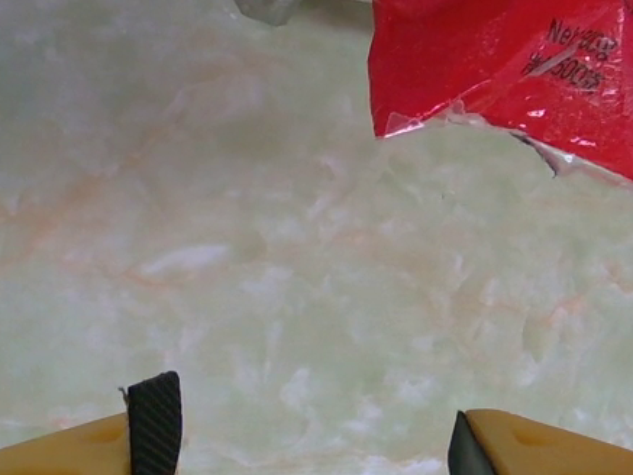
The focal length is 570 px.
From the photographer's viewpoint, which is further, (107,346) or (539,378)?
(539,378)

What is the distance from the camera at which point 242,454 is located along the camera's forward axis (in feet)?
0.660

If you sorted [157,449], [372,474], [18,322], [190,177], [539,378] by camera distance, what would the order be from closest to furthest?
[157,449] → [18,322] → [190,177] → [372,474] → [539,378]

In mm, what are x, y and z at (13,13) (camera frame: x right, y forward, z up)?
(-96, 176, 71)

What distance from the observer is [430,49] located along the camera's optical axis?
12.8 cm

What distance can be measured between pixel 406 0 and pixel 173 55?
0.094m

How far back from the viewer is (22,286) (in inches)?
6.93

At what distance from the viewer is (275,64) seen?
20.9cm

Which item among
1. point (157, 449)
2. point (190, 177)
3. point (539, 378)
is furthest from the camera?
point (539, 378)

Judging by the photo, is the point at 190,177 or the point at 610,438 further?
the point at 610,438

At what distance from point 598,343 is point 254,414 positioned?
0.166 m

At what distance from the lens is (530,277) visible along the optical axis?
0.822 ft

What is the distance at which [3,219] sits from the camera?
17.5cm

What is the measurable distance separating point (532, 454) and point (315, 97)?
0.539 feet

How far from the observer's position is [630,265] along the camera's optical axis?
274 millimetres

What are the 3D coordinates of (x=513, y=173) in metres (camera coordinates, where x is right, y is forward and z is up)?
(0.086, 0.249, 0.028)

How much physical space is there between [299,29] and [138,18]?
59 mm

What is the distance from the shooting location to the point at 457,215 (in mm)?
237

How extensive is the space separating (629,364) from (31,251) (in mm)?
262

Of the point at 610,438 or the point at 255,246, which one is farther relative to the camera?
the point at 610,438

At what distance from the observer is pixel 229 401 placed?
0.200 meters

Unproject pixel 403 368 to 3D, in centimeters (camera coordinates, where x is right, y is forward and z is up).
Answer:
(3.4, 22.6, -5.2)

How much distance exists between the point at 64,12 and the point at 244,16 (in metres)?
0.061
